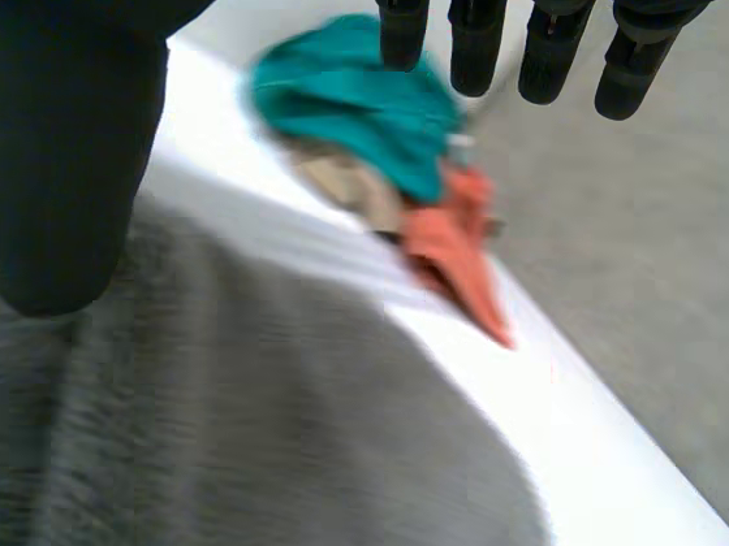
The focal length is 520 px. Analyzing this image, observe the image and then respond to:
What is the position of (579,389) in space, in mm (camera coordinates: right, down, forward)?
(237, 128, 555)

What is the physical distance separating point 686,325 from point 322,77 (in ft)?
1.661

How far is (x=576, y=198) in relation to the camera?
2.398 ft

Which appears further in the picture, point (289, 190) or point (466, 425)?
point (289, 190)

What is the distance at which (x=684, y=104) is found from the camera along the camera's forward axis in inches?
25.61

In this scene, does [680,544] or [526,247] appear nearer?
[680,544]

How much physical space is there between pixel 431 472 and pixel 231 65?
1.771ft

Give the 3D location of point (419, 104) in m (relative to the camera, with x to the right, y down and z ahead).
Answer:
(0.060, -0.182, 0.552)

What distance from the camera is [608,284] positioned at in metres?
0.673

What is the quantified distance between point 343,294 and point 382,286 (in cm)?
6.2

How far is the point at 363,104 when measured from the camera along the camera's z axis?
0.511 metres

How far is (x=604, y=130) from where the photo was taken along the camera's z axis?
720 millimetres

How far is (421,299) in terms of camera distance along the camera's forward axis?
448mm

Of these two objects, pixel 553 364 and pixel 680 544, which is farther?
pixel 553 364

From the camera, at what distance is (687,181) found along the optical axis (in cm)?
62.9

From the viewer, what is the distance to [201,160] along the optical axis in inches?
15.29

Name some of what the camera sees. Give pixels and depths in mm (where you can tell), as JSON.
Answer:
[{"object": "teal cloth", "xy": [359, 98], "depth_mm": 515}, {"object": "grey cloth", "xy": [229, 450]}]

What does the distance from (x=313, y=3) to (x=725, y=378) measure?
0.642m
